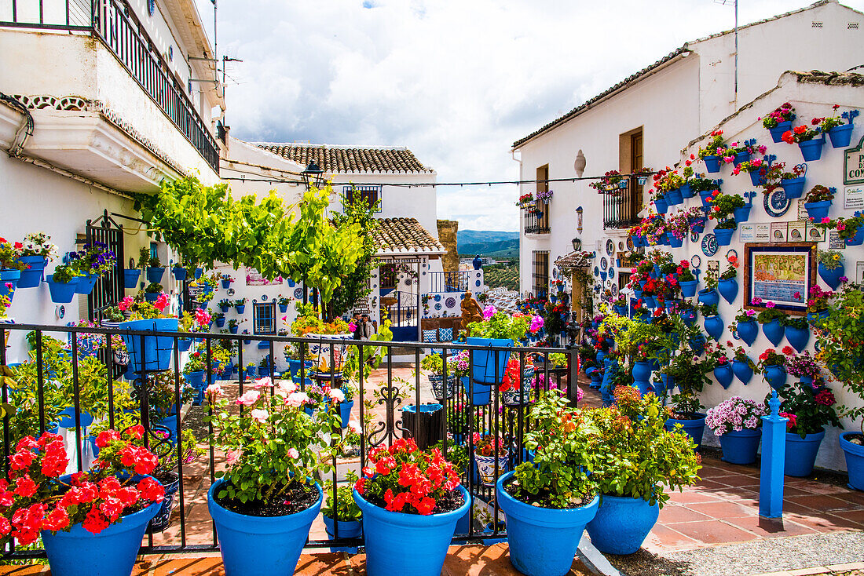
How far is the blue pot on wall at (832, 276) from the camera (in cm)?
575.4
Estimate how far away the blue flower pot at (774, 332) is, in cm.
637.9
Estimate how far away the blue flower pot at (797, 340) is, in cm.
613.3
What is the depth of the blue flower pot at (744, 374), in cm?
687.9
